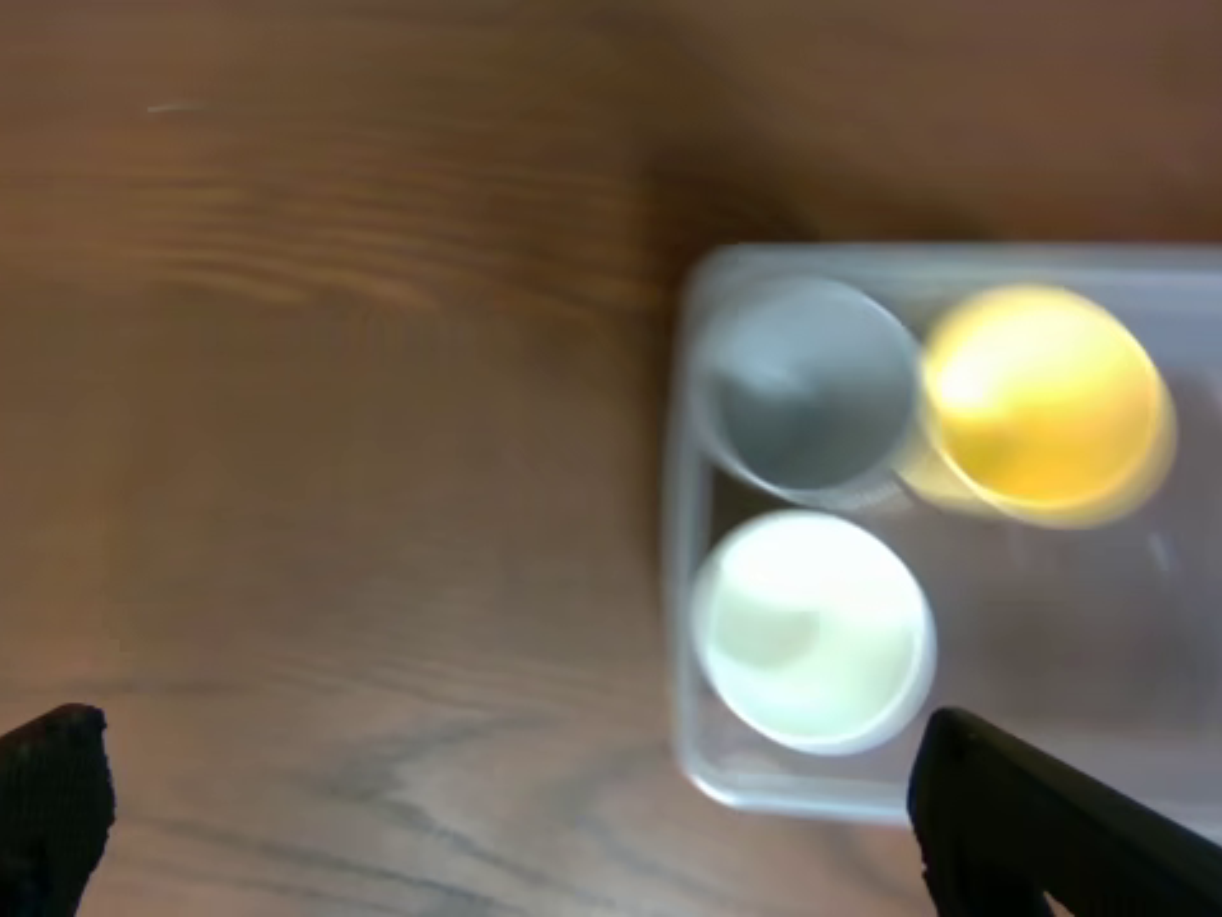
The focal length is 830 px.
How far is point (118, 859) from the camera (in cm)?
37.3
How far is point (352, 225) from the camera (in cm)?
39.2
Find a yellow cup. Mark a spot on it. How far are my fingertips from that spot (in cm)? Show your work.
Where the fingertips would meet: pixel (492, 753), depth ≈ 9.5 cm
Yellow cup: pixel (1045, 416), depth ≈ 29.1 cm
Forward = object depth - fingertip depth = 29.1 - 9.5 = 19.6 cm
Right of the fingertips ≈ 19.4 cm
Down from the fingertips ≈ -4.9 cm
Distance = √(forward² + right² + down²) = √(19.6² + 19.4² + (-4.9)²) = 28.0 cm
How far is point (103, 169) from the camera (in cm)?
40.3
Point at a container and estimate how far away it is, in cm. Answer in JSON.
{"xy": [1123, 625], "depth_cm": 35.1}
